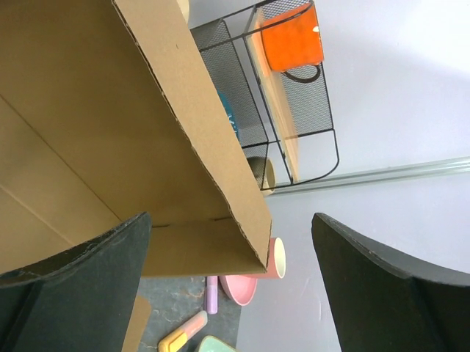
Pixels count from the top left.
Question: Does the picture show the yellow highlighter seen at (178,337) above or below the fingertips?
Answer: In the picture, the yellow highlighter seen at (178,337) is below the fingertips.

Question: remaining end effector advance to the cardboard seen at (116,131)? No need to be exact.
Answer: The cardboard seen at (116,131) lies ahead of the gripper tips, along the gripper axis, by 0.10 metres.

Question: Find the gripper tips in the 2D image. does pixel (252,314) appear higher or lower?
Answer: In the 2D image, pixel (252,314) appears lower than the gripper tips.

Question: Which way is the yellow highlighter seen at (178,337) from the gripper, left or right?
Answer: Compared with the jaws, the yellow highlighter seen at (178,337) is off to the left.

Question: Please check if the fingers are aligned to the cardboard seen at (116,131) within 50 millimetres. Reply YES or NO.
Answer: NO

